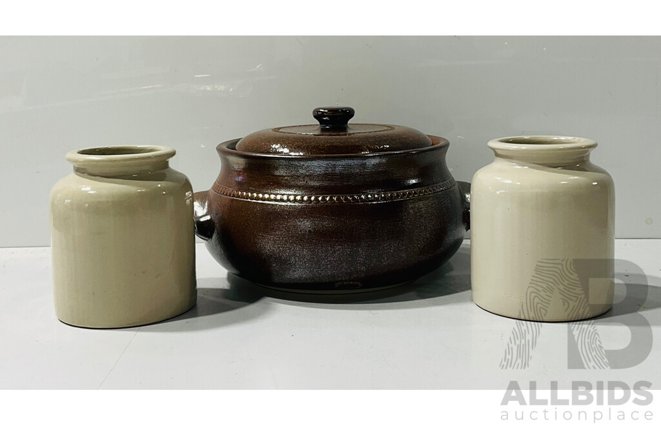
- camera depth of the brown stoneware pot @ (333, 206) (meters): 1.181
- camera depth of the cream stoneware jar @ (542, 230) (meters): 1.129
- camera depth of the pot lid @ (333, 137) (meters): 1.213
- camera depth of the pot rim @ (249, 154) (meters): 1.209
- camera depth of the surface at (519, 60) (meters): 1.434
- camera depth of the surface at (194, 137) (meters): 1.465
